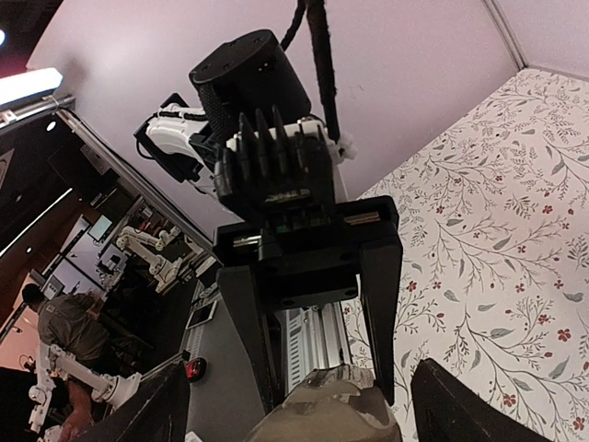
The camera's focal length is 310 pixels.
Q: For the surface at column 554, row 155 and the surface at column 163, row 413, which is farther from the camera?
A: surface at column 554, row 155
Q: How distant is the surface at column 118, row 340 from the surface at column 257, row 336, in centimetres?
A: 353.3
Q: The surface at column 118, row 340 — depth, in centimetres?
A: 284.9
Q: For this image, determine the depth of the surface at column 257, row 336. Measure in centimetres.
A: 14.2
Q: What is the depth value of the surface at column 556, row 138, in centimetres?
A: 41.9
